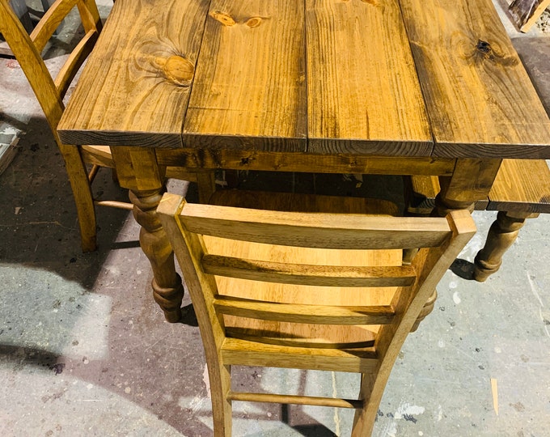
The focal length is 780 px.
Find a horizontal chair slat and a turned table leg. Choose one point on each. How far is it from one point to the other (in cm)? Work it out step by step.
Horizontal chair slat: pixel (314, 227), depth ≈ 109.5 cm
Turned table leg: pixel (150, 231), depth ≈ 172.9 cm
Gap across the image ≈ 33.1 cm
Depth gap = 172.9 − 109.5 = 63.4 cm
Distance = √(gap across the image² + depth gap²) = √(33.1² + 63.4²) = 71.5 cm
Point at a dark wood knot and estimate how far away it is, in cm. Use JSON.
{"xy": [177, 70], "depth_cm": 155.4}
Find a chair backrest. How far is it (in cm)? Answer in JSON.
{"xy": [331, 274], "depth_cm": 123.3}
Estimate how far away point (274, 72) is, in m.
1.550
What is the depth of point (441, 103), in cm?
149.4
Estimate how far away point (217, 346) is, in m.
1.449
